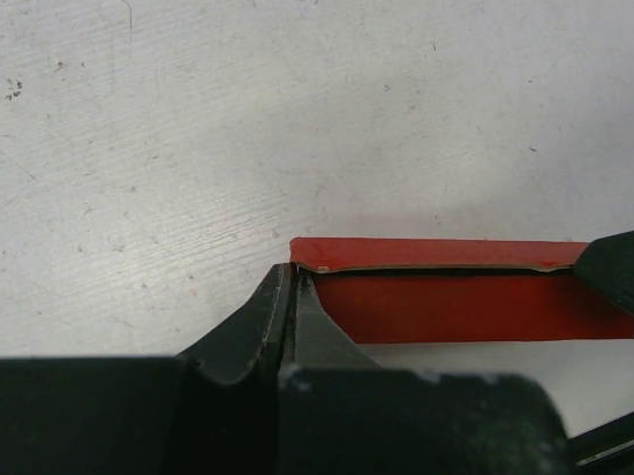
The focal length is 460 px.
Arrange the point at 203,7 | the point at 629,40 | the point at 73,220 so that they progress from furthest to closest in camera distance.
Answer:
the point at 629,40 > the point at 203,7 > the point at 73,220

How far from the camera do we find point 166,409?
34mm

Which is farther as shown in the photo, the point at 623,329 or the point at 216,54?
the point at 216,54

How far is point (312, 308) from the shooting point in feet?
0.350

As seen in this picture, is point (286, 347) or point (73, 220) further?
point (73, 220)

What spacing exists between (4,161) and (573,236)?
11.95 inches

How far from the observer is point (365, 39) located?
252 mm

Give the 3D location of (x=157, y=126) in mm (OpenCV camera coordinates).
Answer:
(-84, -59, 235)

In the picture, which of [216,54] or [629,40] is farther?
[629,40]

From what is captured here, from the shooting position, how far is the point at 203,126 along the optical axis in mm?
237

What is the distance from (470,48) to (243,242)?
0.169 metres

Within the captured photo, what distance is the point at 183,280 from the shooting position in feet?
0.743

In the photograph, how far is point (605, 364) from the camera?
241mm

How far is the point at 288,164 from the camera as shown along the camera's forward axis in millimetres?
239

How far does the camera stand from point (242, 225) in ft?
0.762

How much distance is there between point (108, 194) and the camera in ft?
0.749

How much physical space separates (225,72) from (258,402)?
9.00 inches

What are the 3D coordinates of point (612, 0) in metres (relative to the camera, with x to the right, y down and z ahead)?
(0.177, -0.142, 0.269)

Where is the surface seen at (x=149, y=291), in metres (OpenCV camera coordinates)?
(-0.084, 0.027, 0.224)

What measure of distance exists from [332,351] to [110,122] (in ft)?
0.669

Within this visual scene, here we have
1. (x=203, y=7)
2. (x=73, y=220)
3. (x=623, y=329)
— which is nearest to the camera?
(x=623, y=329)

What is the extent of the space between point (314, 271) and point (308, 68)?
0.145m

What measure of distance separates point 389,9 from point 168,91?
0.132 metres
